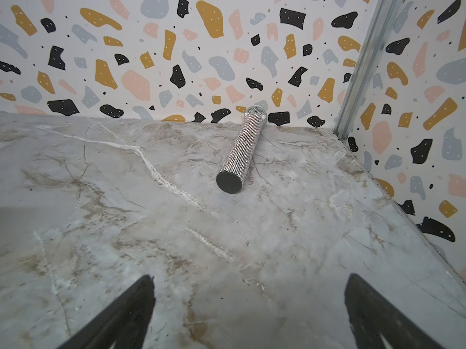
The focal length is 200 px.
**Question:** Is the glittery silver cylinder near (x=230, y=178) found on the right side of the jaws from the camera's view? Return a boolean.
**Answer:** False

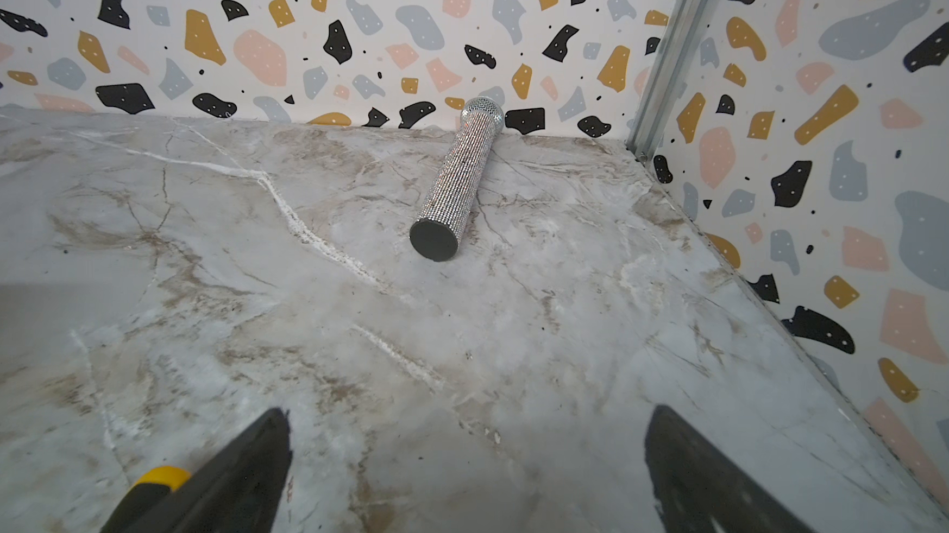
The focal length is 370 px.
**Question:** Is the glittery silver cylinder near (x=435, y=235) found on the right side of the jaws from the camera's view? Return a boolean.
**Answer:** False

